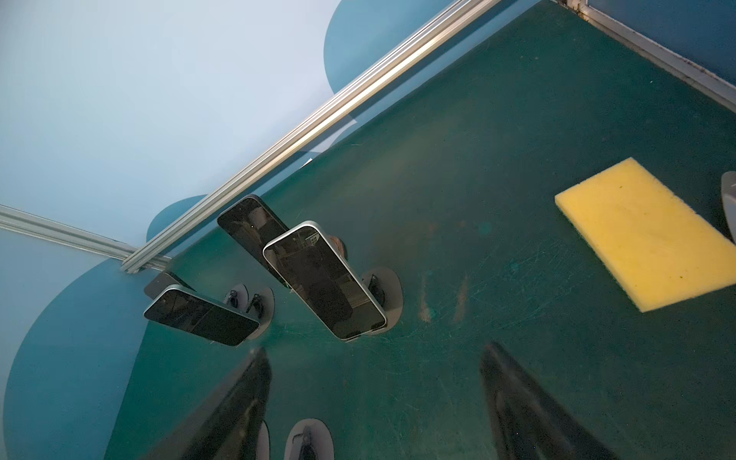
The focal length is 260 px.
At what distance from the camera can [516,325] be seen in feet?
0.855

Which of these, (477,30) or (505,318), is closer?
(505,318)

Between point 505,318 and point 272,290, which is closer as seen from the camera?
point 505,318

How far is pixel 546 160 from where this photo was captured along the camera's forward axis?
0.313m

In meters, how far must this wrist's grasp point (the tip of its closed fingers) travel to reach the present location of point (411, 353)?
0.240

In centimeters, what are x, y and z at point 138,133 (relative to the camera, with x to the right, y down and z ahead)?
(-46.8, -14.5, 51.9)

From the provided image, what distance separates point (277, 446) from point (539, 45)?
654mm

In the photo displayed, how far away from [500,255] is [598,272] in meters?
0.085

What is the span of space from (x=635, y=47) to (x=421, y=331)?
42.4 centimetres

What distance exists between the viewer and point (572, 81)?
33.7cm

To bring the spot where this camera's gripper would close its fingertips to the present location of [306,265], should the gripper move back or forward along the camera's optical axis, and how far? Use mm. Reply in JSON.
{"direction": "forward", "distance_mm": 173}

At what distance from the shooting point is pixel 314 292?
0.930 ft

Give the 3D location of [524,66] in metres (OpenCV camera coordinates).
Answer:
(0.231, -0.201, 0.389)

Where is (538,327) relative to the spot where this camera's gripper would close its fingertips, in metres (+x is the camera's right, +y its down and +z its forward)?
(0.163, 0.055, 0.156)

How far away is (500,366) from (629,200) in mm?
254

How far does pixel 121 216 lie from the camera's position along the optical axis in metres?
0.675

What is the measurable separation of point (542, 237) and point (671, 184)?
0.374 feet

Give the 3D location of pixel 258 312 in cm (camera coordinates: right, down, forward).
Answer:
(-20.6, 17.6, 47.6)

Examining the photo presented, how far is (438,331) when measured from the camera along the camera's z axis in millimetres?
298

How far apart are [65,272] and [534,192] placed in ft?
3.394

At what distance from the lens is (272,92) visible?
0.492 metres

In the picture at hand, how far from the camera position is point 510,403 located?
0.069 m

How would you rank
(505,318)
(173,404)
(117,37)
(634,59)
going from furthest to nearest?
(173,404)
(117,37)
(634,59)
(505,318)

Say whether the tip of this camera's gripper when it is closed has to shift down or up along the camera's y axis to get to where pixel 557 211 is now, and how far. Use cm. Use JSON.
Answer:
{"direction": "up", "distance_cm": 5.0}

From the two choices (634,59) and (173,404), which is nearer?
(634,59)

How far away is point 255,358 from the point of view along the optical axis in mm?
91

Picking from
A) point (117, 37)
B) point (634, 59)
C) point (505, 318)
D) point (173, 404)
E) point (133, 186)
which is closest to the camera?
point (505, 318)
